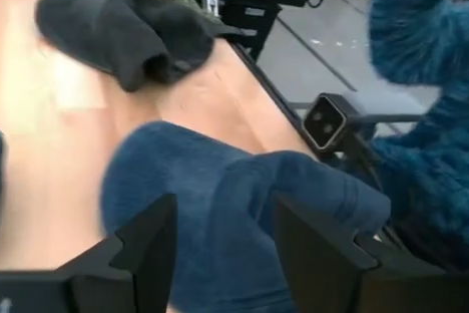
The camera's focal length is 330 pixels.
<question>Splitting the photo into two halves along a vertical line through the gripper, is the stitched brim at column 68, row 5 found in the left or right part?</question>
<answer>Left.</answer>
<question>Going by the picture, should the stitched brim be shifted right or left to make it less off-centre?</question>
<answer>Right.</answer>
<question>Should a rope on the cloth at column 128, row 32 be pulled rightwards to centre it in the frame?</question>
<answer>Yes.</answer>
